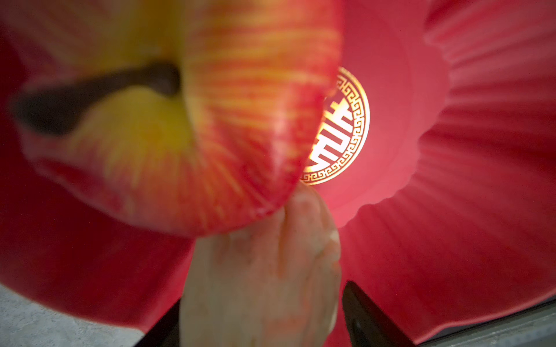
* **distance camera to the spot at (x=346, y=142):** 4.1 inches.
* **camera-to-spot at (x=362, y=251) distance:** 5.1 inches.
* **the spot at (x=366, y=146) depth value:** 4.2 inches.
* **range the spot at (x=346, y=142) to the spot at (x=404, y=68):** 1.5 inches.
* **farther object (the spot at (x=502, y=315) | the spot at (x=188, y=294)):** The spot at (x=502, y=315).
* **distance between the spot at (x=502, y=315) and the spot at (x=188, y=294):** 6.1 inches.
